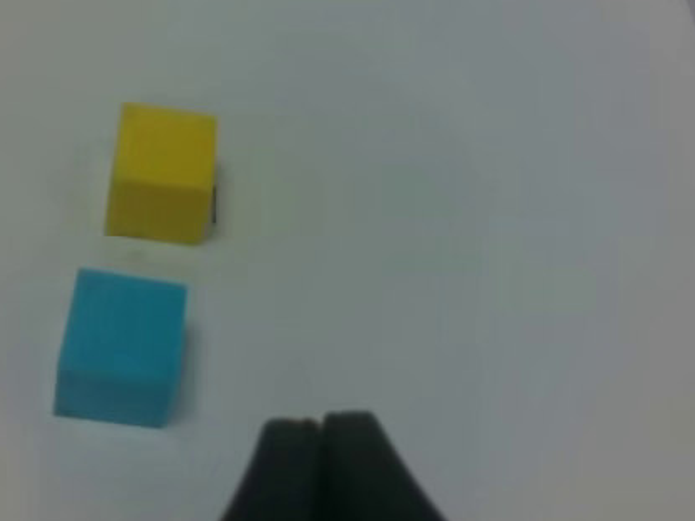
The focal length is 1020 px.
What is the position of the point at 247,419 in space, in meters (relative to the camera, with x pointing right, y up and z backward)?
(-0.038, -0.060, -0.387)

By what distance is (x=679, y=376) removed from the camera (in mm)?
461

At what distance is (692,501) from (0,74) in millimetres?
343

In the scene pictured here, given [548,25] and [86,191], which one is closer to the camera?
[86,191]

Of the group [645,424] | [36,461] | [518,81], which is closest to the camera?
[36,461]

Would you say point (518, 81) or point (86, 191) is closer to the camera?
point (86, 191)

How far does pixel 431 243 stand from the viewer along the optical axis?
463 millimetres

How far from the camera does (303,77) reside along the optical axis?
502 mm

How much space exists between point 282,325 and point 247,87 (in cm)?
13.2

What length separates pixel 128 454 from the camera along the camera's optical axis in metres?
0.365

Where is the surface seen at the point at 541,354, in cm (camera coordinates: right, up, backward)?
(8.2, -4.0, -44.6)

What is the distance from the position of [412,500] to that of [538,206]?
411mm

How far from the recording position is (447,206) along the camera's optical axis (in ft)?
1.573

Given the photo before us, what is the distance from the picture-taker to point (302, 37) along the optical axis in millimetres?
518

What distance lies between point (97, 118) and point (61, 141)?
2.2 centimetres

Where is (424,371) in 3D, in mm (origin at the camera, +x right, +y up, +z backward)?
(31, -45, -423)

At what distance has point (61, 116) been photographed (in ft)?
1.455

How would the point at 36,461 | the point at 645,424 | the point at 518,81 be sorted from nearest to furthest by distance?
the point at 36,461 < the point at 645,424 < the point at 518,81

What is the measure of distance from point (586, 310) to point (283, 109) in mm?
167

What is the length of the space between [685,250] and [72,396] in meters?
0.304

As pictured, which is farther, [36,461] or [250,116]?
[250,116]

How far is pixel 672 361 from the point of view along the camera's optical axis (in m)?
0.464

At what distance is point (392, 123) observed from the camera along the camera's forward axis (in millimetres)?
501
